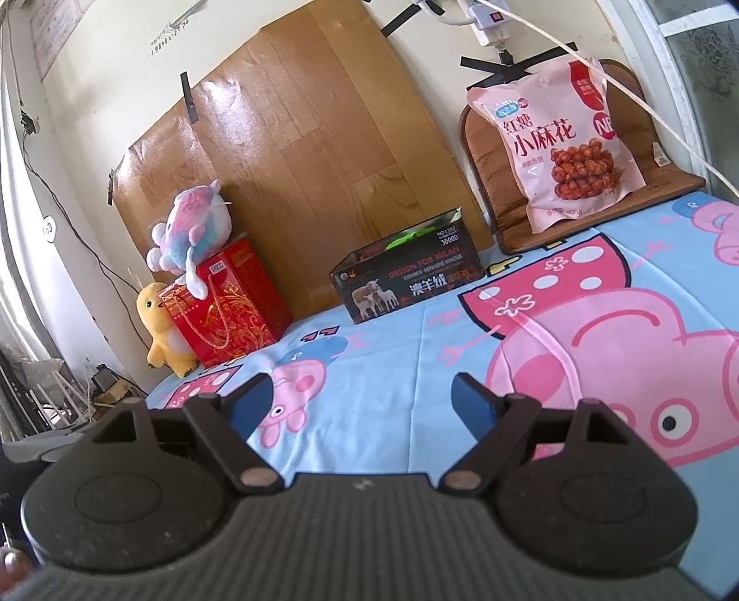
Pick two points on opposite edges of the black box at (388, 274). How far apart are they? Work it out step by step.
Real size ~ 20.1 cm
Edge pixels: (338, 295), (472, 241)
Apparent size = sqrt((472 - 338)**2 + (295 - 241)**2) = 144 px
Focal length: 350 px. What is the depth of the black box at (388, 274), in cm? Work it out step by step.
Depth = focal length * real size / apparent size = 350 * 20.1 / 144 = 48.9 cm
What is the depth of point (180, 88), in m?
0.56
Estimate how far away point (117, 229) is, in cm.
74.3
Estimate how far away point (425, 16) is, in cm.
43.2
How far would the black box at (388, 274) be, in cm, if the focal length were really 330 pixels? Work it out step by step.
Depth = focal length * real size / apparent size = 330 * 20.1 / 144 = 46.1 cm
